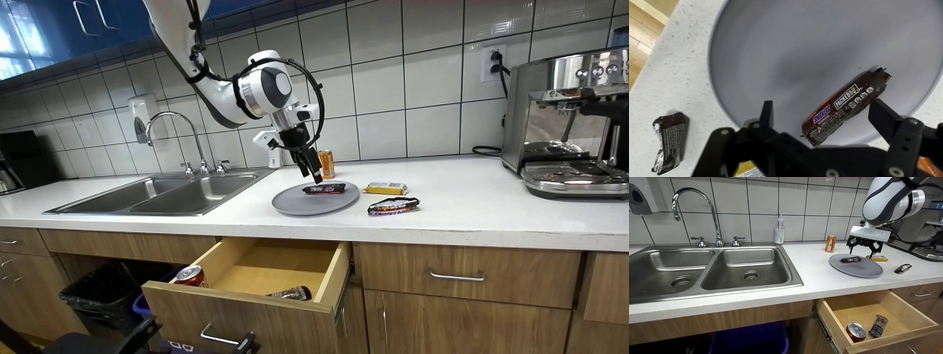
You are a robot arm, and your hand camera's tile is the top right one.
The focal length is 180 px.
Q1. What width must the gripper clear to close on the candy bar at column 844, row 105?
(A) 35mm
(B) 13mm
(C) 21mm
(D) 58mm
A1. (A) 35mm

Q2. How long is the candy bar at column 844, row 105 in actual size?
(A) 269mm
(B) 561mm
(C) 129mm
A2. (C) 129mm

Q3. What's the camera depth reading for the candy bar at column 844, row 105?
(A) 120mm
(B) 66mm
(C) 37mm
(D) 216mm
A3. (D) 216mm

